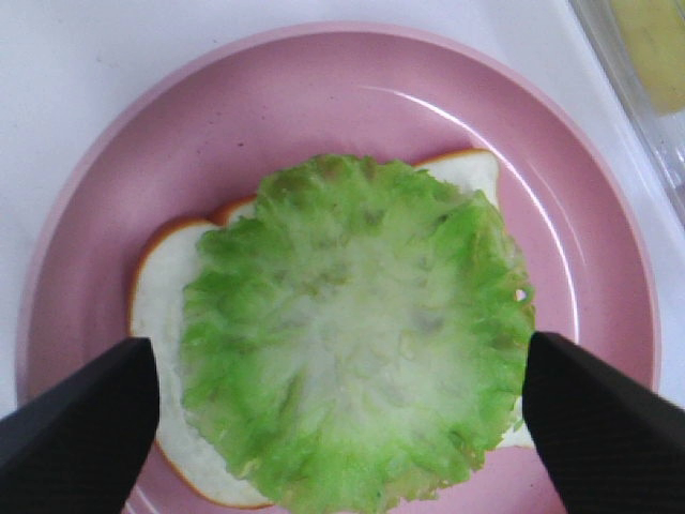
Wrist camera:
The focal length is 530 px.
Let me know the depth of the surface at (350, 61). 178 mm
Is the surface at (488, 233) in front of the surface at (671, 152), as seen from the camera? yes
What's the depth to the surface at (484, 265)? 176 mm
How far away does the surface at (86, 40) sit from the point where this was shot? 177 mm
